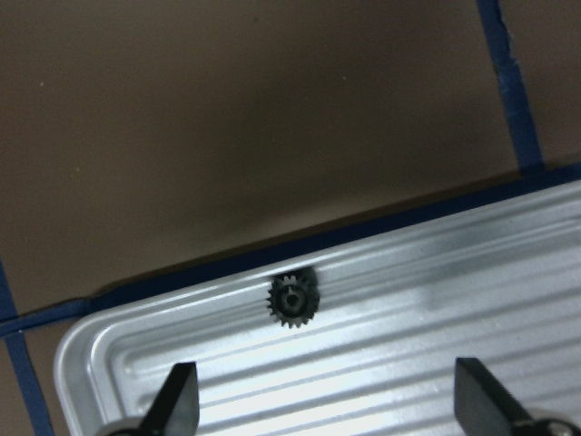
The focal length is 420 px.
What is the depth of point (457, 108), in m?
0.175
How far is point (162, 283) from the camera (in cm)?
19.0
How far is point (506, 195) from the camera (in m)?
0.176
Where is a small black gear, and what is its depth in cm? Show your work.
Position in the image: (295, 297)
Endpoints: (268, 301), (319, 301)
Size in pixels = 319 - 268 = 51 px
True size ≈ 2.1 cm
Depth = focal length * true size / size in pixels = 420 * 2.1 / 51 = 17.3 cm
